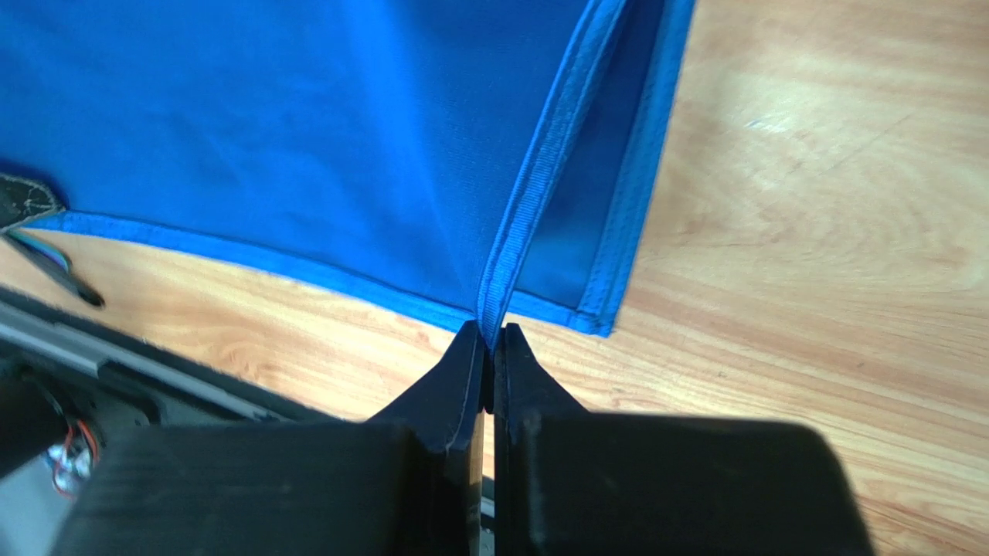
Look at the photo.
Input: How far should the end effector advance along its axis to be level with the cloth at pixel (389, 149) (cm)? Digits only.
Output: 8.0
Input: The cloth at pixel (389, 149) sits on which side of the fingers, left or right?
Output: left
